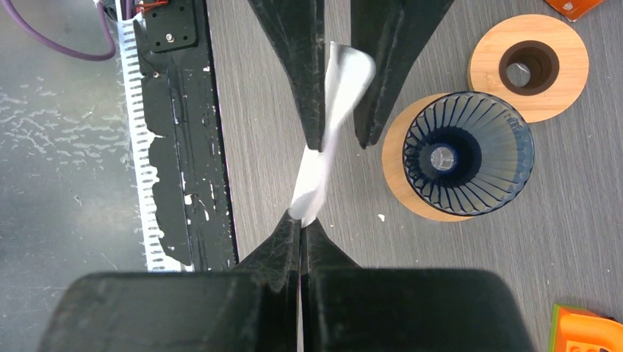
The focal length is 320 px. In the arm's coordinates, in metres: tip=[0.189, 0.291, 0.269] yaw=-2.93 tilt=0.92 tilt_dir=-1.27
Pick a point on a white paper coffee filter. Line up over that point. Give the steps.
White paper coffee filter: pixel (311, 180)
Spot straight below the gripper: (327, 202)
Gap right in the image ≈ 0.008 m (as if seen from straight overhead; perspective puts the point's pixel left of the landing spot)
Gap up in the image ≈ 0.018 m
Image right, in the arm's axes = (cos(yaw), sin(yaw)) = (cos(-2.93), sin(-2.93)) = (-0.978, -0.210)
Image up, in the arm's axes = (-sin(yaw), cos(yaw)) = (0.210, -0.978)
Move = gap right × image right + gap up × image up = 0.008 × (-0.978, -0.210) + 0.018 × (0.210, -0.978) = (-0.004, -0.019) m
Target = tip + move = (0.189, 0.291) + (-0.004, -0.019) = (0.185, 0.272) m
Length of the move = √((-0.004)² + (-0.019)²) = 0.019 m
Lined up before moving (within 0.02 m)? 0.019 < 0.02, so yes
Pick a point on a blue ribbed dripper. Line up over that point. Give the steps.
Blue ribbed dripper: pixel (470, 154)
Spot straight below the gripper: (327, 202)
Gap right in the image ≈ 0.137 m
Gap up in the image ≈ 0.047 m
Image right, in the arm's axes = (cos(yaw), sin(yaw)) = (cos(-2.93), sin(-2.93)) = (-0.978, -0.210)
Image up, in the arm's axes = (-sin(yaw), cos(yaw)) = (0.210, -0.978)
Move = gap right × image right + gap up × image up = 0.137 × (-0.978, -0.210) + 0.047 × (0.210, -0.978) = (-0.124, -0.075) m
Target = tip + move = (0.189, 0.291) + (-0.124, -0.075) = (0.065, 0.216) m
Length of the move = √((-0.124)² + (-0.075)²) = 0.145 m
Lined up before moving (within 0.02 m)? 0.145 ≥ 0.02, so no
